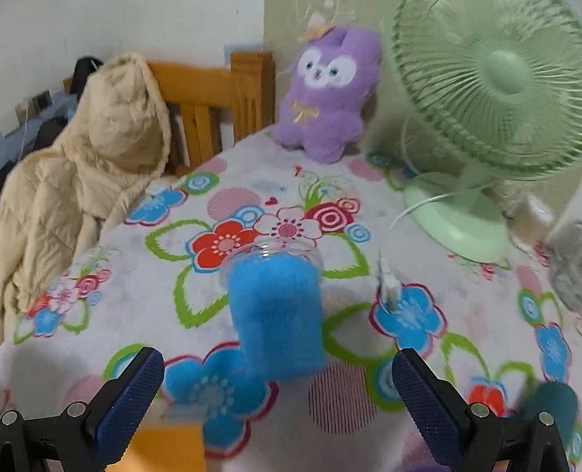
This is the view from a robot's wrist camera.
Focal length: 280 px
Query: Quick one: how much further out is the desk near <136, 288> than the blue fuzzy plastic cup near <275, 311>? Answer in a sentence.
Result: Subtracting the depth of the blue fuzzy plastic cup near <275, 311> from that of the desk near <136, 288> gives 6.7cm.
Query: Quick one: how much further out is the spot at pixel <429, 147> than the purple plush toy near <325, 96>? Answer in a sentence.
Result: Subtracting the depth of the purple plush toy near <325, 96> from that of the spot at pixel <429, 147> gives 5.6cm.
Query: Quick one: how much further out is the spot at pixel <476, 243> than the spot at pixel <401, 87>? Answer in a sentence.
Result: Subtracting the depth of the spot at pixel <401, 87> from that of the spot at pixel <476, 243> gives 5.8cm.
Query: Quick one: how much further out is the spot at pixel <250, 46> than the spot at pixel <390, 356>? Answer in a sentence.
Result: Subtracting the depth of the spot at pixel <390, 356> from that of the spot at pixel <250, 46> gives 23.7cm.
